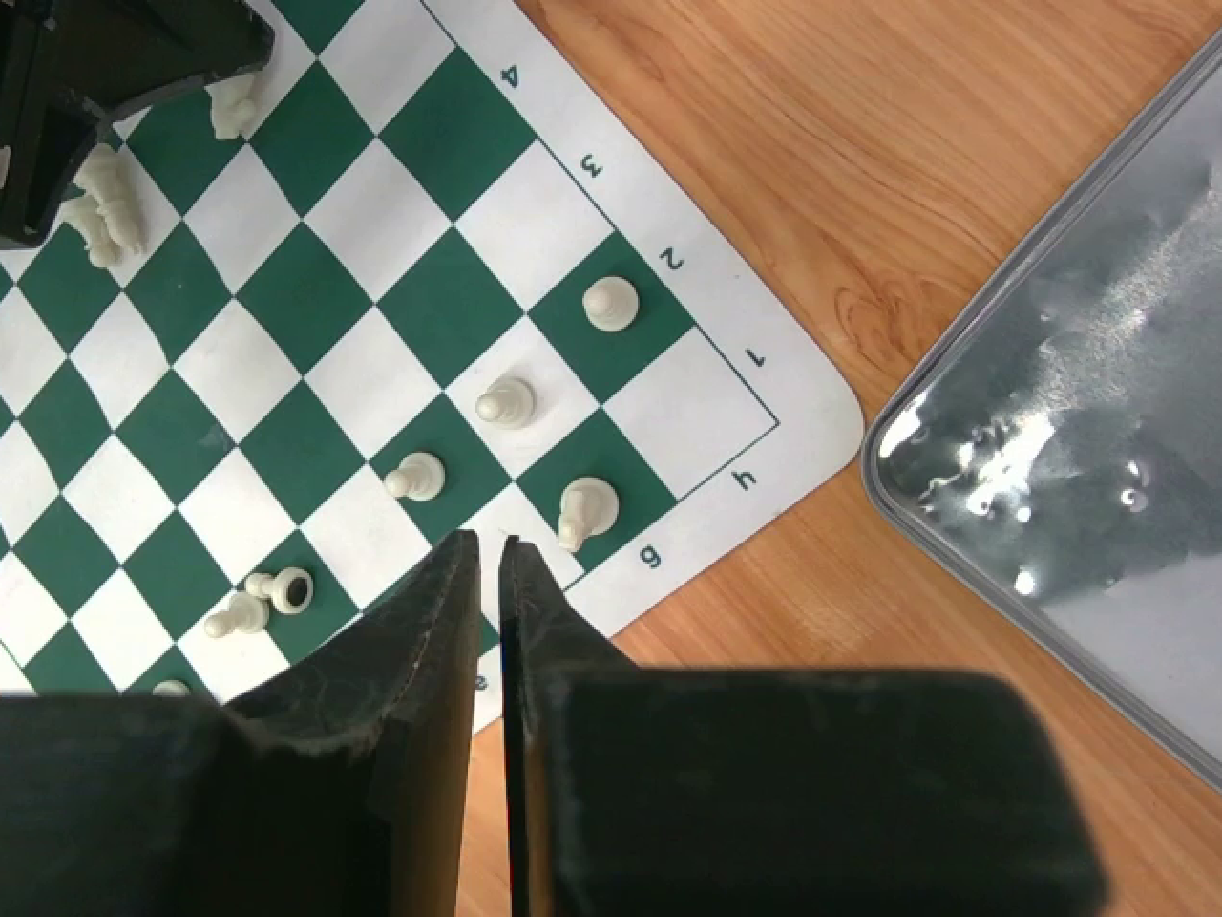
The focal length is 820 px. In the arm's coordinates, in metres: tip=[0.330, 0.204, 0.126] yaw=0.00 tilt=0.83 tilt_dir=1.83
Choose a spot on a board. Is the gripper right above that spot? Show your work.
Board: at (210, 383)
Spot straight below the gripper: (599, 485)
Gap right in the image: about -0.141 m
Gap up in the image: about 0.033 m
Image right, in the arm's axes = (cos(yaw), sin(yaw)) = (cos(0.00), sin(0.00)) = (1.000, 0.000)
Image up, in the arm's axes = (-sin(yaw), cos(yaw)) = (0.000, 1.000)
Move = gap right * image right + gap up * image up = -0.141 * (1.000, 0.000) + 0.033 * (0.000, 1.000) = (-0.141, 0.033) m
Target = tip + move = (0.330, 0.204) + (-0.141, 0.033) = (0.189, 0.237) m
Length of the move = sqrt((-0.141)^2 + 0.033^2) = 0.145 m
Lined up (within 0.02 m)? 0.145 >= 0.02, so no
